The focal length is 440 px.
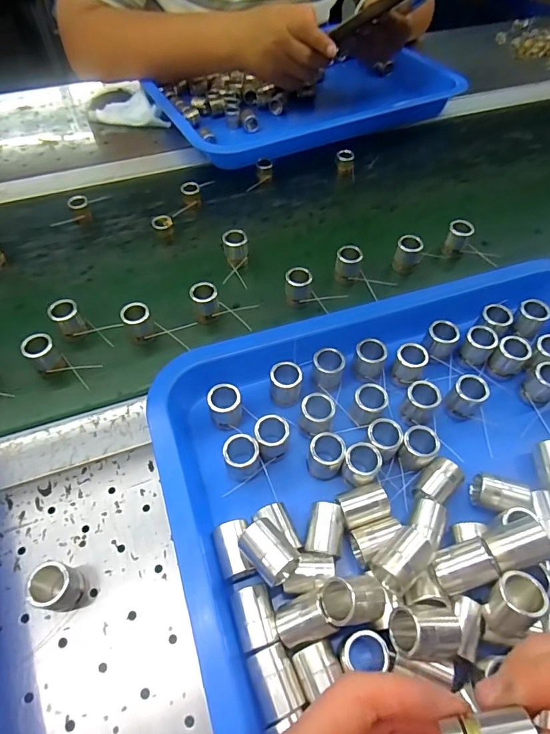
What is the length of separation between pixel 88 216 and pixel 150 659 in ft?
1.37

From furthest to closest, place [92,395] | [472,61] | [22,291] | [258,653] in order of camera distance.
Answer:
[472,61]
[22,291]
[92,395]
[258,653]

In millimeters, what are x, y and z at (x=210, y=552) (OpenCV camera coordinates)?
(-38, 110, 260)

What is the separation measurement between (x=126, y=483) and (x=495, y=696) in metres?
0.23

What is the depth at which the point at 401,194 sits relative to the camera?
501mm

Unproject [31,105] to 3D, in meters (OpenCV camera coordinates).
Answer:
(-0.340, -0.366, 0.613)

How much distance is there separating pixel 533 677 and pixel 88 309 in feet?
1.27

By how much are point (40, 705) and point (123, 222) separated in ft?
1.36

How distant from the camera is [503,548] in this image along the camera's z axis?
24.1 centimetres

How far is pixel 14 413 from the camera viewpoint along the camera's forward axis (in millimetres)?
336

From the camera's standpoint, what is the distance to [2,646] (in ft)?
0.82

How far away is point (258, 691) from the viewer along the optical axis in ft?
0.74

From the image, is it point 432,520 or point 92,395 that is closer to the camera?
point 432,520

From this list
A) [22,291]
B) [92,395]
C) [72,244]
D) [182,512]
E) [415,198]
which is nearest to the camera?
[182,512]

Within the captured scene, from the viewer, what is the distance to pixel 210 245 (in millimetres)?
446

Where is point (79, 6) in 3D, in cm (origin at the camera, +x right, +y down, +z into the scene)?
(-25.2, -46.5, 56.5)

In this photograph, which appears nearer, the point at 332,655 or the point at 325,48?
the point at 332,655

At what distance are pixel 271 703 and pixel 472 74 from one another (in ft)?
2.87

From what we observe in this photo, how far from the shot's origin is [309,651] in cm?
23.4

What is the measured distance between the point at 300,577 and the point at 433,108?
60.3 cm

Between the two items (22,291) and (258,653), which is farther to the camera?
(22,291)

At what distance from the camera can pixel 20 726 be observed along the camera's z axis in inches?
9.10

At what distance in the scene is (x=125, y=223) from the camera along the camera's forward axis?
46.9 centimetres
